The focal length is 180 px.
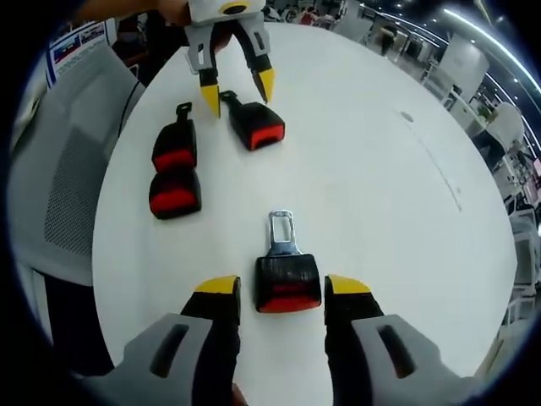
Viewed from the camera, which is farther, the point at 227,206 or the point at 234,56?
the point at 234,56

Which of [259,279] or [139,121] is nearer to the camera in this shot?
[259,279]

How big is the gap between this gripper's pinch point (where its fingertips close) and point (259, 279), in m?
0.017

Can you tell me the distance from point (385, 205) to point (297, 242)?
12.6cm

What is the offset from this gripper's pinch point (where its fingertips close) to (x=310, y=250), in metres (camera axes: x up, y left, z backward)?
(0.017, -0.029, -0.037)

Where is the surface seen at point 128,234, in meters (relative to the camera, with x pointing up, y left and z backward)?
(-0.035, 0.163, -0.146)

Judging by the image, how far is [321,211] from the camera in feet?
0.605

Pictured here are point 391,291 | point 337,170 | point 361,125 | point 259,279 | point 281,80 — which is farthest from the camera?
point 281,80

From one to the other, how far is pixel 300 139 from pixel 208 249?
0.181m

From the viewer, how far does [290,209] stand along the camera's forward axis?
18.1 cm

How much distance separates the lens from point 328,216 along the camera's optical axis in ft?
0.596

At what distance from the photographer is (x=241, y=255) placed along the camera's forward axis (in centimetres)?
15.4

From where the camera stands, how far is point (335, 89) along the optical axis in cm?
33.7

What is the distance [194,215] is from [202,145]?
0.100 metres

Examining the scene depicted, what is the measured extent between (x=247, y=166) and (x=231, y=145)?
0.042 meters

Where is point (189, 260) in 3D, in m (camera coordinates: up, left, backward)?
(-0.053, 0.079, -0.146)

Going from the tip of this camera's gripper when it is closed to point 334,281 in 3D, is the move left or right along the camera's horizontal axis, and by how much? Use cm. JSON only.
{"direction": "right", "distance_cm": 3.1}

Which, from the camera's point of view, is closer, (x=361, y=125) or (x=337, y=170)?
(x=337, y=170)

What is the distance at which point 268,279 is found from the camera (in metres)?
0.122

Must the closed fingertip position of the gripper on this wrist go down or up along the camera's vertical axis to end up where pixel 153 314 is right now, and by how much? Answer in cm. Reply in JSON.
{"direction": "down", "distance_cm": 4.3}

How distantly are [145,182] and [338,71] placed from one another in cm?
55.3

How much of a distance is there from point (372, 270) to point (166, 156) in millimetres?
245

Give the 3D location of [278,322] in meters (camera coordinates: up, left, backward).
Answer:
(-0.102, -0.002, -0.129)

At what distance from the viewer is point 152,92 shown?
285mm

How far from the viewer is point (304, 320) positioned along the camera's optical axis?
0.429 ft

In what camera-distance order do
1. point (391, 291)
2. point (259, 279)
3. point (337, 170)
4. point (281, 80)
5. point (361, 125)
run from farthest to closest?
point (281, 80) > point (361, 125) > point (337, 170) > point (391, 291) > point (259, 279)

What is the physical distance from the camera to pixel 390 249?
6.65 inches
